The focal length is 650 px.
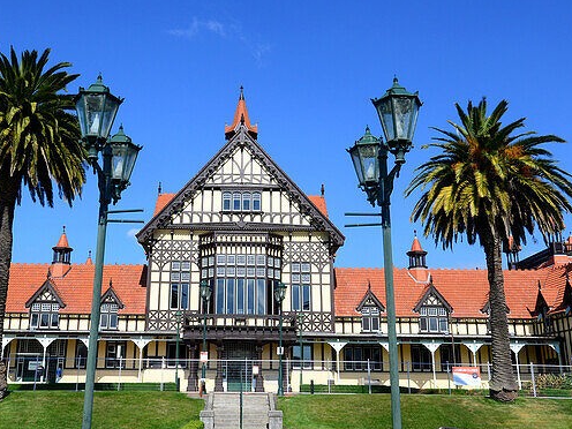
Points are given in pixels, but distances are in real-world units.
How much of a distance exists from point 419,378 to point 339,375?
6584 mm

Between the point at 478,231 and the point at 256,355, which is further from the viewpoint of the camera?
the point at 256,355

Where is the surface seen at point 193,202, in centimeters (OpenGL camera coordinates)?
(-677, 89, -4681)

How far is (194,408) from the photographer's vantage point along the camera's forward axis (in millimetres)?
33253

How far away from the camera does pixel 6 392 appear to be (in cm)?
3264

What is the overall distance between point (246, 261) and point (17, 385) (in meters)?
16.6

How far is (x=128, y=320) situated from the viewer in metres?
47.9

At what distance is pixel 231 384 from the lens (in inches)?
1701

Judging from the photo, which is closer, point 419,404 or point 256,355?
point 419,404

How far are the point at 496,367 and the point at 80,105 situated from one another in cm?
3053

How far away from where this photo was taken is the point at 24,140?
32571 millimetres

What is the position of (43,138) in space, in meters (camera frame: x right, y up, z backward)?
(-12.83, 3.98, -33.57)

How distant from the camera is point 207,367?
43.8m

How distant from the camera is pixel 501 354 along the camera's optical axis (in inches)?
1404

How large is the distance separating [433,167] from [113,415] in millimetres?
21978

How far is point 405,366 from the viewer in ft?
160

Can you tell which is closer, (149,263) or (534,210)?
(534,210)

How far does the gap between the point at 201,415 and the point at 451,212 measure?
17095 mm

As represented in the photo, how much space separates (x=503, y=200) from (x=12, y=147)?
2604 cm

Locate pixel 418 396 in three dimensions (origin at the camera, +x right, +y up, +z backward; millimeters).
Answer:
(6921, -9601, -35720)

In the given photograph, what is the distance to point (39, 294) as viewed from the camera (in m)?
47.9
